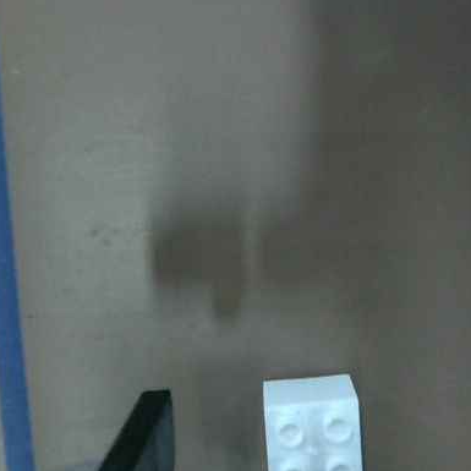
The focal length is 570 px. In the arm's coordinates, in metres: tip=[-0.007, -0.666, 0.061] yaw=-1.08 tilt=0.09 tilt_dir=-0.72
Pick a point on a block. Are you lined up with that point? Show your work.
Block: at (312, 414)
Spot straight below the gripper: (324, 330)
Offset right in the picture ≈ -0.006 m
Offset up in the picture ≈ -0.022 m
Picture right, in the arm's axes = (cos(yaw), sin(yaw)) = (cos(-1.08), sin(-1.08)) = (0.471, -0.882)
Picture up, in the arm's axes = (-sin(yaw), cos(yaw)) = (0.882, 0.471)
Move = offset right × picture right + offset up × picture up = -0.006 × (0.471, -0.882) + (-0.022) × (0.882, 0.471) = (-0.022, -0.005) m
New position = tip + move = (-0.007, -0.666) + (-0.022, -0.005) = (-0.029, -0.671) m
Length of the move = √((-0.022)² + (-0.005)²) = 0.023 m
Lined up (within 0.02 m)? 0.023 ≥ 0.02, so no
